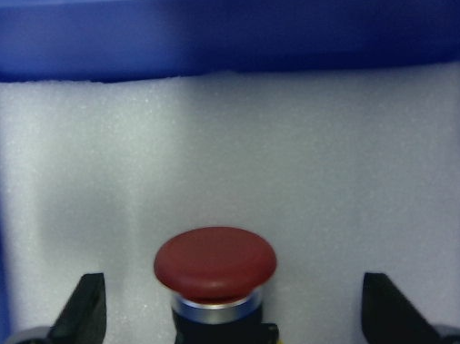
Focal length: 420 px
### So is the red mushroom-capped push button at 207,264 left of the fingers, or right of them?
left

